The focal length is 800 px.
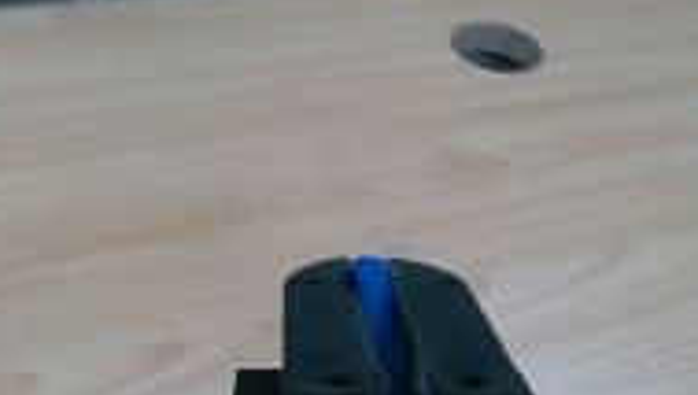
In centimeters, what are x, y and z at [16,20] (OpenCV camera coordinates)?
(-16.7, -8.9, 40.2)

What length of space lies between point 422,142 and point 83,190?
0.497 feet

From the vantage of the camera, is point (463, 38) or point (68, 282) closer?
point (68, 282)

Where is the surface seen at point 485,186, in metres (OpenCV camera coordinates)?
(0.058, -0.004, 0.354)

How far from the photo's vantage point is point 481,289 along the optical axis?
0.307 m

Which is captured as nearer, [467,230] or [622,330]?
[622,330]

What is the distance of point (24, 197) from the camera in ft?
1.018

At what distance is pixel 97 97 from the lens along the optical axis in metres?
0.365

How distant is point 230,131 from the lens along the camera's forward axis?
0.360 meters

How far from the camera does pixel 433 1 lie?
472 mm

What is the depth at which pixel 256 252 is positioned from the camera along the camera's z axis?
305 millimetres

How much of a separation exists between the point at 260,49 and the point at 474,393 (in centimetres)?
35.2

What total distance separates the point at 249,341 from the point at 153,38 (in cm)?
19.7

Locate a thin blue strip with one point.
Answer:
(382, 326)

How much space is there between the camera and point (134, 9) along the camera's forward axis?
1.394 feet

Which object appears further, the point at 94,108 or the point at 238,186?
the point at 94,108

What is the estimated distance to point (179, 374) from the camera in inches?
10.18

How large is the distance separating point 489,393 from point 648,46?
425 mm
